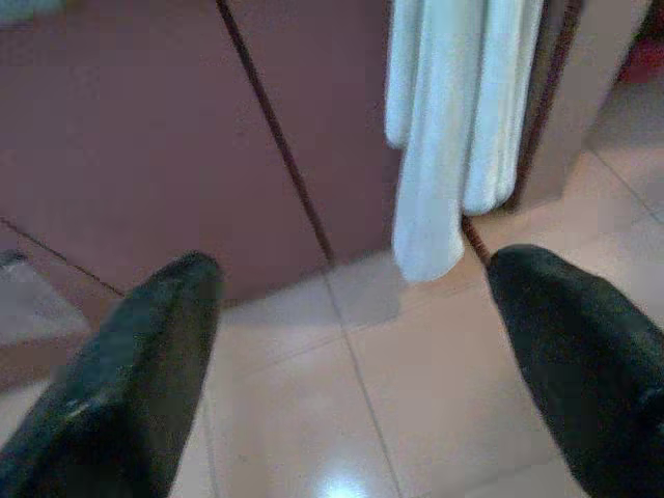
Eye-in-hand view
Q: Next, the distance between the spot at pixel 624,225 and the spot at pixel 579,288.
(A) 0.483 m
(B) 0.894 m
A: B
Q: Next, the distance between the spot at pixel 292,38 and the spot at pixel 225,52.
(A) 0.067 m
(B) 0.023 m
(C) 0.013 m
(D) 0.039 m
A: A
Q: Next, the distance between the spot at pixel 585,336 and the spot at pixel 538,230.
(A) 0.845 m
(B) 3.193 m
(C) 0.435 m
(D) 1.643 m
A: A
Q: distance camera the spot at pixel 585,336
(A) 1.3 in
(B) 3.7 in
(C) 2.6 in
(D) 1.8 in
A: C
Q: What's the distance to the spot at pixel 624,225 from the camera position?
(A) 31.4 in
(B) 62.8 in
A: A
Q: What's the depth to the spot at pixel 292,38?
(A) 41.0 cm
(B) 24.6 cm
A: A
